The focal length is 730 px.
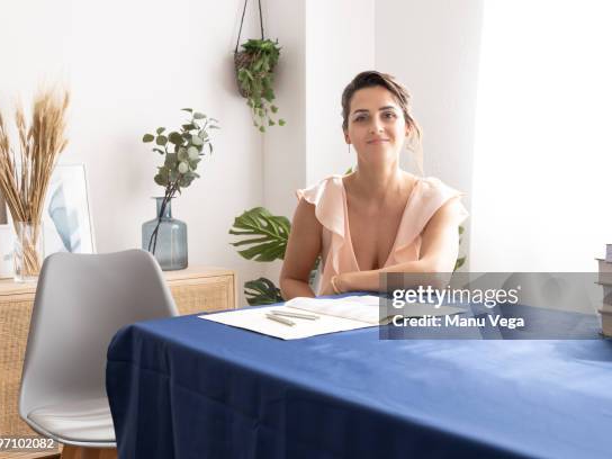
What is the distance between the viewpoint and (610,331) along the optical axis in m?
1.18

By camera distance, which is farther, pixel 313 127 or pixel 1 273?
pixel 313 127

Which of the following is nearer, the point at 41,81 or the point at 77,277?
the point at 77,277

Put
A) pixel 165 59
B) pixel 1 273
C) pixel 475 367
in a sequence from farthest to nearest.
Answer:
pixel 165 59, pixel 1 273, pixel 475 367

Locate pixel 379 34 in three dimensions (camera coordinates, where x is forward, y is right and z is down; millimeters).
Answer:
(3700, 374, -990)

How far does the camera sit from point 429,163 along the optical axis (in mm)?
3361

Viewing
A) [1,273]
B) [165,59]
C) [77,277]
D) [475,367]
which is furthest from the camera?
[165,59]

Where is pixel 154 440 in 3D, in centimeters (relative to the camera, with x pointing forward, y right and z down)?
(130, -27, 37)

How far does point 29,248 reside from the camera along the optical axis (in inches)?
110

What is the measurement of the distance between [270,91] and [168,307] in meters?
1.81

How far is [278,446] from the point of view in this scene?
0.98 meters

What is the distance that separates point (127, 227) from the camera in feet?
11.2

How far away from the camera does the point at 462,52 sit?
10.5 feet

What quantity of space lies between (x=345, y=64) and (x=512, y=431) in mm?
3135

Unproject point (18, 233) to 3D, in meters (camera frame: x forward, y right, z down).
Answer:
(2.77, -1.09, 0.01)

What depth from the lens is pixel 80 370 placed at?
80.4 inches

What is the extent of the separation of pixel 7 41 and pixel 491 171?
2061mm

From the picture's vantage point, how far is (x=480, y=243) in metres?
2.97

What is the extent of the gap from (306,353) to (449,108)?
7.76ft

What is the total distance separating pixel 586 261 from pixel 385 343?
1.71 metres

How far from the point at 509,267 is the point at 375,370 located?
1.99 m

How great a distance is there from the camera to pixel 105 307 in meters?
2.12

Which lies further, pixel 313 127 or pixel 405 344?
pixel 313 127
